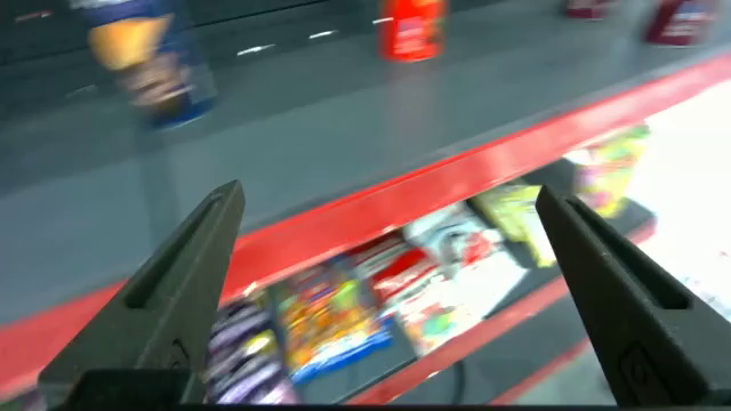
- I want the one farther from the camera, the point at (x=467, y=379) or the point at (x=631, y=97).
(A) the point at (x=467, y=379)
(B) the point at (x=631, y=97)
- (A) the point at (x=467, y=379)
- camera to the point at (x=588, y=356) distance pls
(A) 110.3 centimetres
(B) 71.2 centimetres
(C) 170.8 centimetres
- (A) 110.3 centimetres
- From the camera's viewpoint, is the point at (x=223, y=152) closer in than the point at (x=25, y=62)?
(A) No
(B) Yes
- (B) Yes
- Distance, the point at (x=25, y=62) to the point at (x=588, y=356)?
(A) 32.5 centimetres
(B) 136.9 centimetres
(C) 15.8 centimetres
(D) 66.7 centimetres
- (B) 136.9 centimetres
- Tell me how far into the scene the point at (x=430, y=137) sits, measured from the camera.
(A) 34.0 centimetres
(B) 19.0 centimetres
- (A) 34.0 centimetres
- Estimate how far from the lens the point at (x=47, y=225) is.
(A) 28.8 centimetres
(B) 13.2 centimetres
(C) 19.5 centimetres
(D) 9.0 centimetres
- (A) 28.8 centimetres
